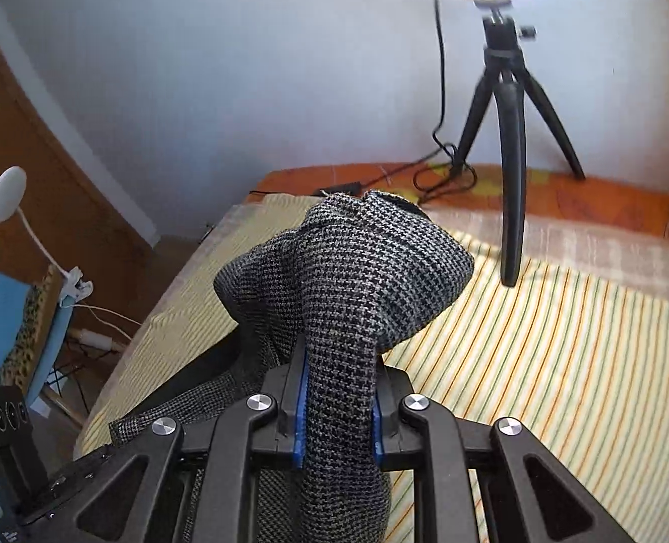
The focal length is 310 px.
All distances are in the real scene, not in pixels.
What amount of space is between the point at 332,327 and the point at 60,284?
35.61 inches

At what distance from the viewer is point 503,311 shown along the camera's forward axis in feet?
0.796

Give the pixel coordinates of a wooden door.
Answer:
[12,157]

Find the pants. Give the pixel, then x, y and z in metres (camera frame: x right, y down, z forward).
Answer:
(350,298), at (0.005, 0.008, 0.094)

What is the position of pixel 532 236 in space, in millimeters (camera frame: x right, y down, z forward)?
(202, -36, 276)

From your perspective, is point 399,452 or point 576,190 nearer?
point 399,452

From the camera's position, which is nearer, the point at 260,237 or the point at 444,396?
the point at 444,396

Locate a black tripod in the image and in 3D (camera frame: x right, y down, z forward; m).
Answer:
(511, 112), at (0.143, -0.127, 0.200)

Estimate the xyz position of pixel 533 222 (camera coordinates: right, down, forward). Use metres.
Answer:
(0.213, -0.053, 0.287)

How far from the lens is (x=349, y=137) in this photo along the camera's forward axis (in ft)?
1.539

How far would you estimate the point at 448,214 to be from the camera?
0.345 meters

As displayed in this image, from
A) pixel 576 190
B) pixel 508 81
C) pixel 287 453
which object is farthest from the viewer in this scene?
pixel 576 190

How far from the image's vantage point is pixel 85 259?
4.240 feet

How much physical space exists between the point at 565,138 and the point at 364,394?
1.123 feet

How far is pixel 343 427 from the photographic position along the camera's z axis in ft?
0.270

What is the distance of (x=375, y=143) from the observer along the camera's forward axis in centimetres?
45.6

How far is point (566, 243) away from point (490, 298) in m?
0.107

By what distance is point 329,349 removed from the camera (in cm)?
9.1

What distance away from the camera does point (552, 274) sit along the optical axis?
23.9 cm
